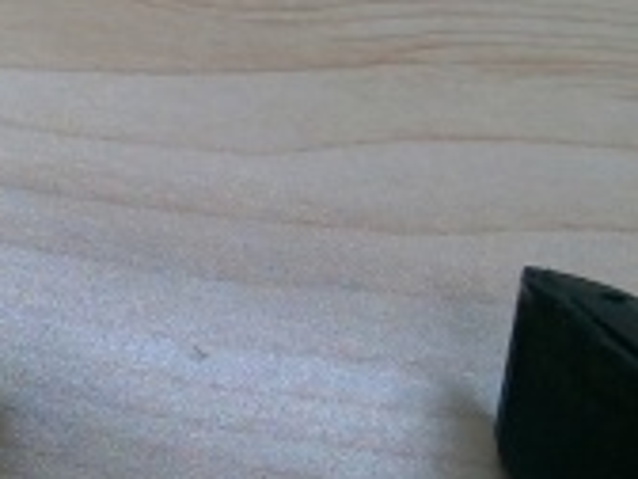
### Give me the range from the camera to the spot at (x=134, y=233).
About 11.6 cm from the camera.

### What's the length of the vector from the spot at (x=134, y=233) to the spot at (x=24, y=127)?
My estimate is 2.6 cm.

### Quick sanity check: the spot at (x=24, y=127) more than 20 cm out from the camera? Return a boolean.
False

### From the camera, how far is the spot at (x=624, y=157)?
13.7 cm, roughly.

